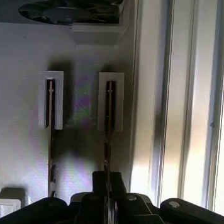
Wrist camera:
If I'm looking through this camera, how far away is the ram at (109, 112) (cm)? 16.6
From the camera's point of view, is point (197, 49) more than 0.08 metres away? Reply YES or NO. YES
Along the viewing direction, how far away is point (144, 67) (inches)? 6.9
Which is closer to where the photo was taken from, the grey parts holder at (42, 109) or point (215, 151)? grey parts holder at (42, 109)
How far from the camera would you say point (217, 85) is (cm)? 18.2
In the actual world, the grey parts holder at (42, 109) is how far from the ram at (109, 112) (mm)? 44
